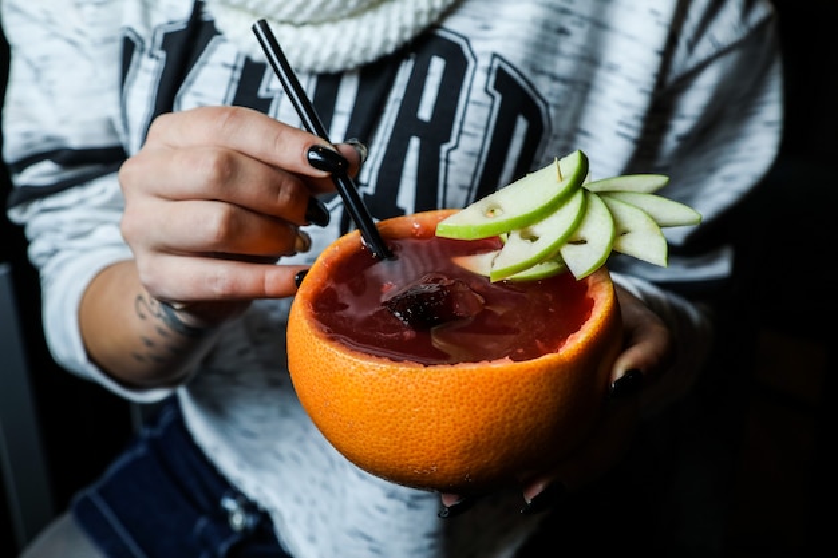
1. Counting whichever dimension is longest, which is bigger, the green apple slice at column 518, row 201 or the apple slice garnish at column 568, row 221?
the apple slice garnish
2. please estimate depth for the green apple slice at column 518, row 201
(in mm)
534 mm
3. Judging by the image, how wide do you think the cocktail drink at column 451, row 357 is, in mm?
129 mm
